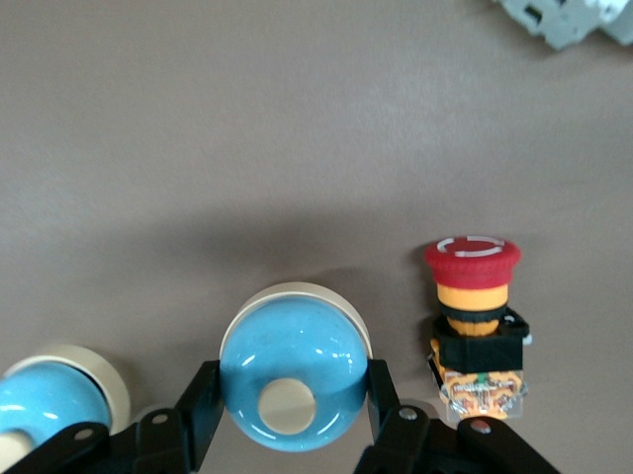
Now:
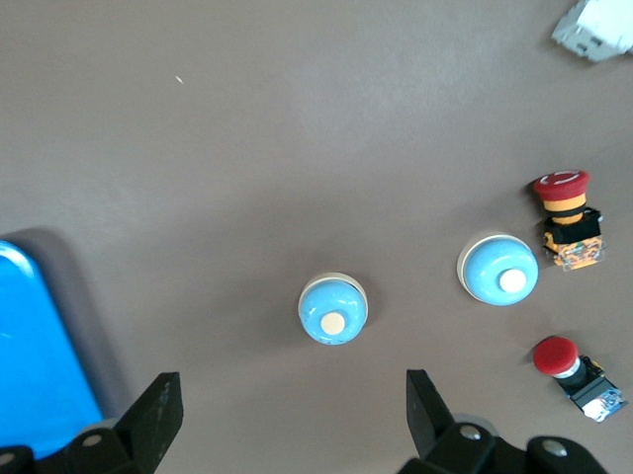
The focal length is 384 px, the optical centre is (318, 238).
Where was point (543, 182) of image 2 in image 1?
[441, 248]
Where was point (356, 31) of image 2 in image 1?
out of view
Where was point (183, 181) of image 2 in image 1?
out of view
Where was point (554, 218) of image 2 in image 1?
[449, 319]
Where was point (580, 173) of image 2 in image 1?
[506, 245]
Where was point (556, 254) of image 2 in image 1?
[440, 384]
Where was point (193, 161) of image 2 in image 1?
out of view
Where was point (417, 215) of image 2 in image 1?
[222, 267]
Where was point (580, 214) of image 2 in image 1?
[493, 323]
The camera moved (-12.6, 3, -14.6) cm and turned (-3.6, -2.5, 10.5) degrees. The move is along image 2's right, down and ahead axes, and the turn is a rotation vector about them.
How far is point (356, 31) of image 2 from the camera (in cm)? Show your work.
Match in image 1: out of view, so can't triangulate
Depth by eye ≈ 30.7 cm
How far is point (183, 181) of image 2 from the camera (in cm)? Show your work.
Match in image 1: out of view, so can't triangulate
Depth by eye ≈ 34.7 cm
